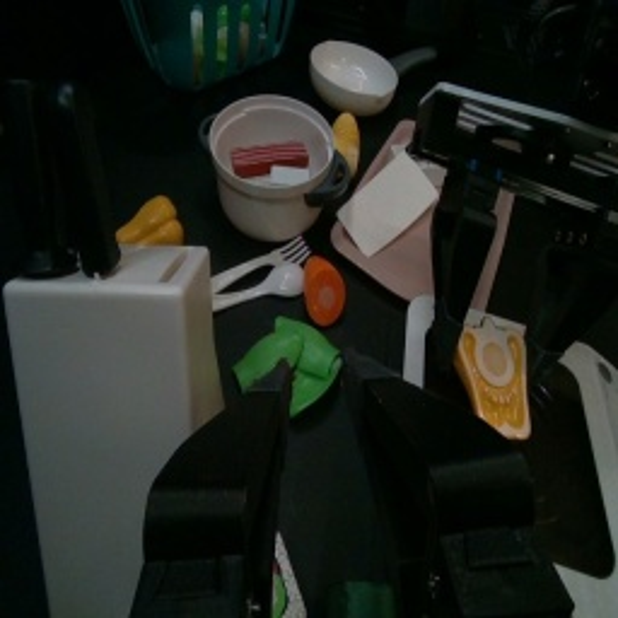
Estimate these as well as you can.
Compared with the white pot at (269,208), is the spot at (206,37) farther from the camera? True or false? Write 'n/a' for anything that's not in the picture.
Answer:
true
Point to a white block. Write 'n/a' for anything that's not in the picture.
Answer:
(109,365)
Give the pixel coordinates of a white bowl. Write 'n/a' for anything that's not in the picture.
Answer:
(356,71)
